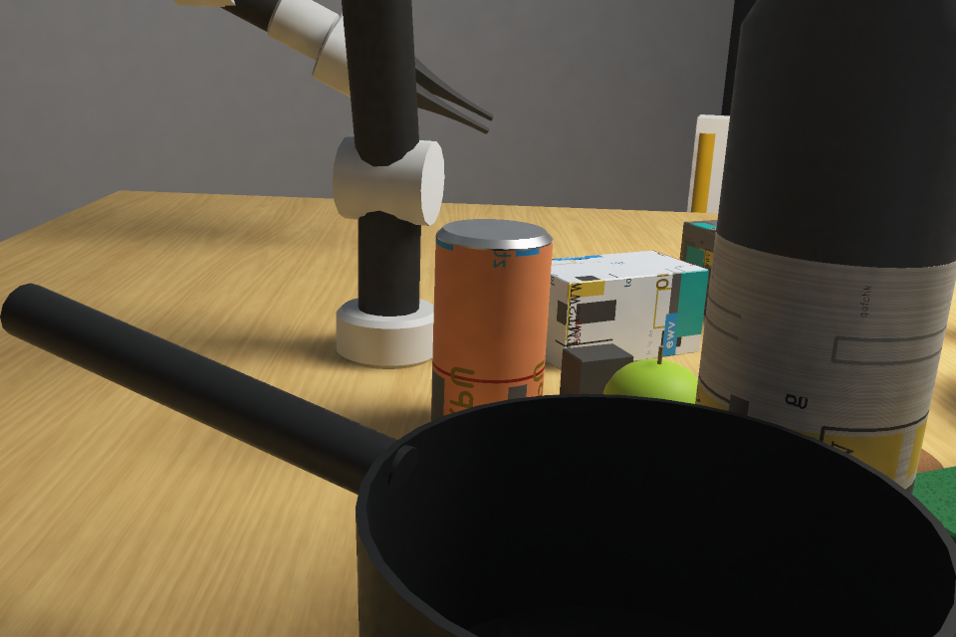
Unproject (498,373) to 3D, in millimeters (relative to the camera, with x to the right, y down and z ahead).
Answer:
(11, 31, 497)

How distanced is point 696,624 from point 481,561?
0.09m

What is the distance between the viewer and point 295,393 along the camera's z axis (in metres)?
0.58

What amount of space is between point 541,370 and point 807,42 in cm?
26.2

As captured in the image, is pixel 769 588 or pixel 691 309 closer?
pixel 769 588

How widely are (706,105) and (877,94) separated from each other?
4.79m

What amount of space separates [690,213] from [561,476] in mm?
987

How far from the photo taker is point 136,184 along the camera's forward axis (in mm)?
3263

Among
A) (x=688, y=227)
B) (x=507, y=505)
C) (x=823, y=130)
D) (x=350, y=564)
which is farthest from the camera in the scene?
(x=688, y=227)

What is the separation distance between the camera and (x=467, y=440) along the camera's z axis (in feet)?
1.07

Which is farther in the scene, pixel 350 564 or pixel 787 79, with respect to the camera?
pixel 350 564

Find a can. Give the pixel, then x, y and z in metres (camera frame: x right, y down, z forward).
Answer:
(489,313), at (0.006, -0.003, 0.486)

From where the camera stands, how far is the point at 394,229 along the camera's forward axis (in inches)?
24.19

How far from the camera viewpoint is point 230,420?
0.31 meters

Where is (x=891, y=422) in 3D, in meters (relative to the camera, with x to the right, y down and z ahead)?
(0.149, 0.038, 0.325)

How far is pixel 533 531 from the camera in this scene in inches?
13.94

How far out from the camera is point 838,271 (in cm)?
30.8

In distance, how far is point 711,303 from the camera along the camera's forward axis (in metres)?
0.35
